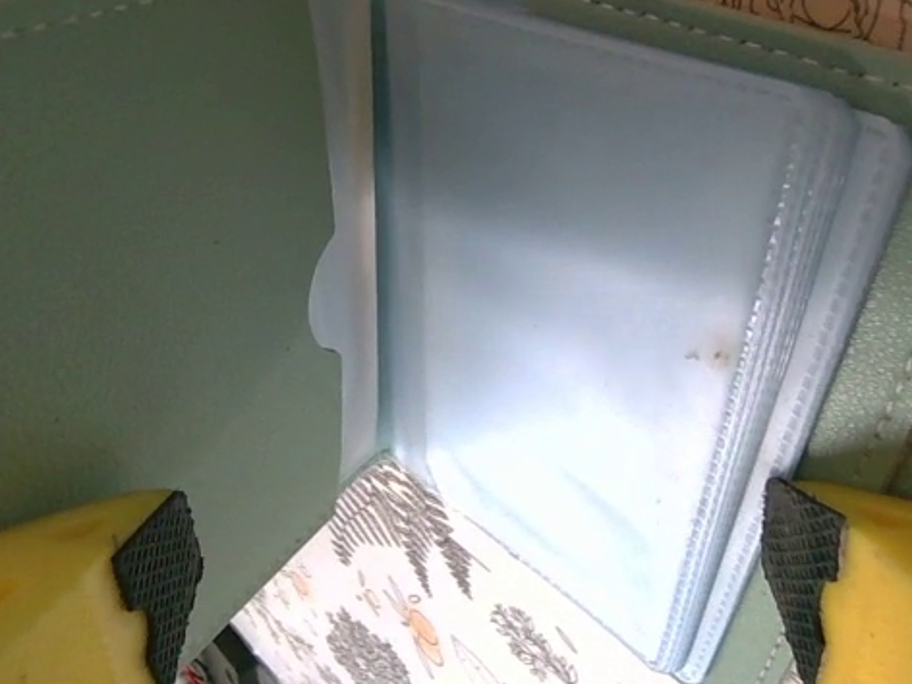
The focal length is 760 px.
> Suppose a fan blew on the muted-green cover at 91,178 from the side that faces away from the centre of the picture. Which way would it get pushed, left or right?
Right
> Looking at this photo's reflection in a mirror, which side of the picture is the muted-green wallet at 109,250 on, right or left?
Right
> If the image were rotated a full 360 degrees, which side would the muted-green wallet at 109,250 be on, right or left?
Left
